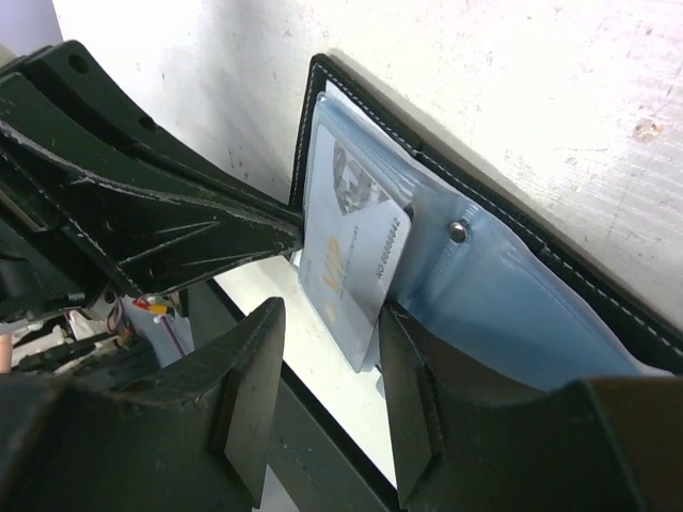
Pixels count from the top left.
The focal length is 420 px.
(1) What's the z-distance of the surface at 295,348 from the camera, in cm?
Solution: Roughly 25.3 centimetres.
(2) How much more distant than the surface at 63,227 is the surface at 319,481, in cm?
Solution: Roughly 12.0 centimetres.
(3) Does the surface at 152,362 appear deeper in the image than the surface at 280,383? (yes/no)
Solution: Yes.
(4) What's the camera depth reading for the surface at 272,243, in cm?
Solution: Roughly 18.4 centimetres.
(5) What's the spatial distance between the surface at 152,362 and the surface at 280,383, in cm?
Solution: Roughly 49.8 centimetres.
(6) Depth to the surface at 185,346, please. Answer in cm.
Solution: Roughly 49.9 centimetres.
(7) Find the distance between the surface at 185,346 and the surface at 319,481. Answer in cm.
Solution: Roughly 27.3 centimetres.
